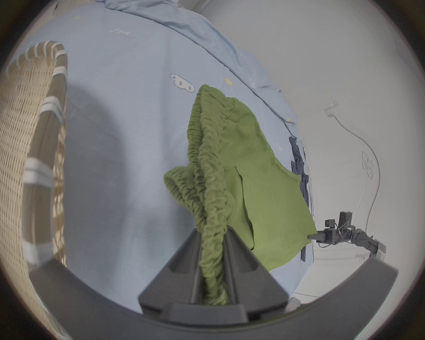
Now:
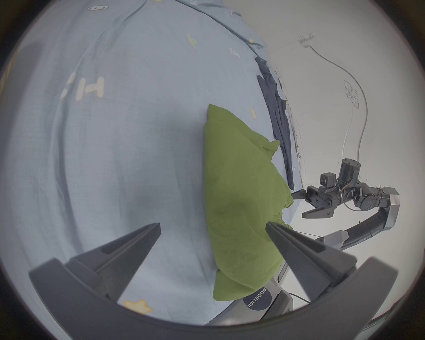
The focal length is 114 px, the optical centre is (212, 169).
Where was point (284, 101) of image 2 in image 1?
[307, 175]
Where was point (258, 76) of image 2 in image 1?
[291, 160]
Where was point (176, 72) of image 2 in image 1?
[254, 204]
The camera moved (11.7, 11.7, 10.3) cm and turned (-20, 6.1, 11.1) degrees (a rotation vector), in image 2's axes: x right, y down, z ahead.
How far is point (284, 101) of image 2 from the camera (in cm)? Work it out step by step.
Same point in image 1: (307, 175)
Lens distortion: too large to triangulate
Depth by eye ≈ 56.6 cm
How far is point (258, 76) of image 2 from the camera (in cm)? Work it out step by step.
Same point in image 1: (291, 160)
Lens distortion: too large to triangulate
Depth by eye ≈ 37.3 cm
